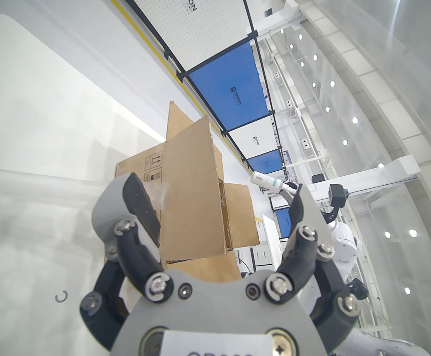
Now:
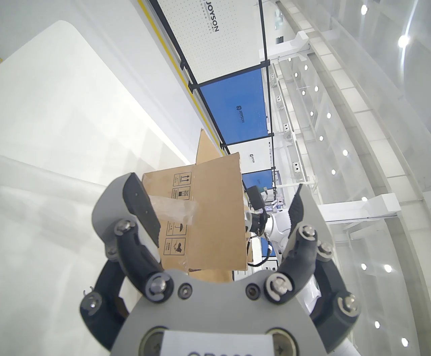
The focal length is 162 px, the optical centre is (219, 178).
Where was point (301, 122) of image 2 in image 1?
[304, 96]
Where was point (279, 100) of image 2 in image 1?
[278, 77]
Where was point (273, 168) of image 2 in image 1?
[280, 147]
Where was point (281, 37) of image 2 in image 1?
[270, 10]
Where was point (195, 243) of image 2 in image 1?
[169, 231]
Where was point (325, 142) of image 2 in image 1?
[333, 113]
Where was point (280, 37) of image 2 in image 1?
[268, 9]
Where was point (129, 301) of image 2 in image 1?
hidden
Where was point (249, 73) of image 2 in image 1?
[237, 50]
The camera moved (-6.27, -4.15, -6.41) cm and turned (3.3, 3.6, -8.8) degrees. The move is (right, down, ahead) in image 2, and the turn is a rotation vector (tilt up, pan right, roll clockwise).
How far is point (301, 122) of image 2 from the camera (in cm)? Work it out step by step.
In image 1: (304, 96)
Lens distortion: small
With the camera's turn undone = (304, 96) rotated by (-3.3, -3.6, 8.8) degrees = (300, 122)
Parallax in x = 300 - 301 = -1 px, too small to triangulate
Depth ≈ 691.5 cm
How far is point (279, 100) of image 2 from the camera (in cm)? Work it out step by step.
In image 1: (278, 77)
Lens distortion: small
With the camera's turn undone = (278, 77) rotated by (-3.3, -3.6, 8.8) degrees = (278, 100)
Parallax in x = 278 - 279 = -1 px, too small to triangulate
Depth ≈ 680.7 cm
